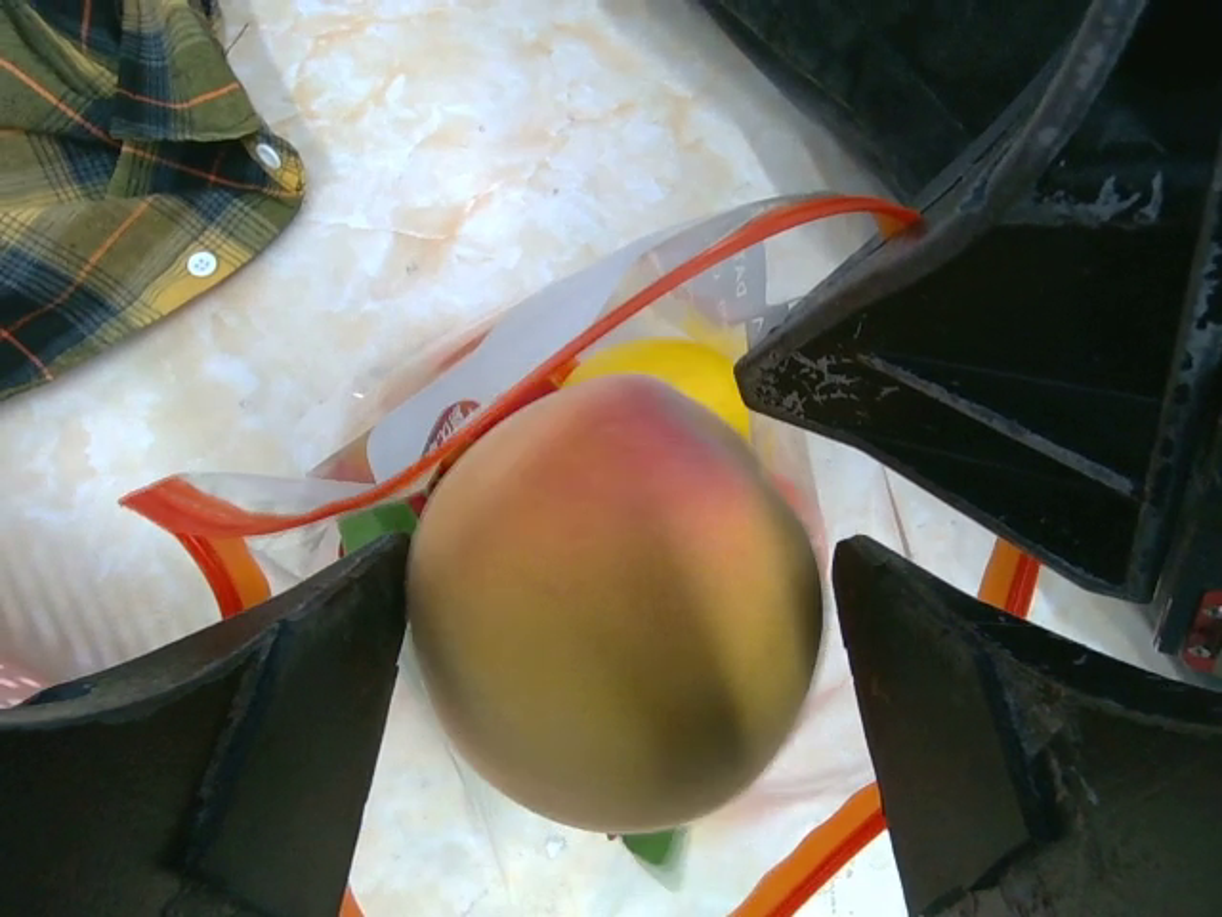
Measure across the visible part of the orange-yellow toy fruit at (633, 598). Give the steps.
True span ≈ 7.2 cm
Opposite edges: (444, 726), (782, 498)
Span in pixels = sqrt((782 - 444)^2 + (726 - 498)^2) = 408 px
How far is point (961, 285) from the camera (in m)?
0.101
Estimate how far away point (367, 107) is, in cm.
38.0
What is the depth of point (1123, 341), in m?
0.090
